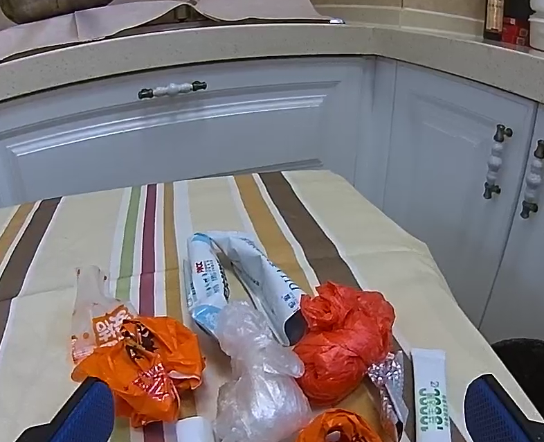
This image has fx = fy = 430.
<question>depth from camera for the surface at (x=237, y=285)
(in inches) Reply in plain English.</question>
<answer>Measured from the camera, the surface at (x=237, y=285) is 12.8 in away.</answer>
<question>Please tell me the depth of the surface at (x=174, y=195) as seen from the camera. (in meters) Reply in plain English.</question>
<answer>Measured from the camera, the surface at (x=174, y=195) is 0.481 m away.</answer>
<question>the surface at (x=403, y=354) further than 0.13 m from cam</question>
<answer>yes</answer>
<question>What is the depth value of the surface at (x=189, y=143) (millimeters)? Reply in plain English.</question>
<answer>Seen from the camera, the surface at (x=189, y=143) lies at a depth of 751 mm.</answer>
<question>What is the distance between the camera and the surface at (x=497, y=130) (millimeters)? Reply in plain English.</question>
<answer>The camera is separated from the surface at (x=497, y=130) by 532 mm.</answer>
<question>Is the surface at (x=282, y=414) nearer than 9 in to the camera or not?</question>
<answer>yes</answer>
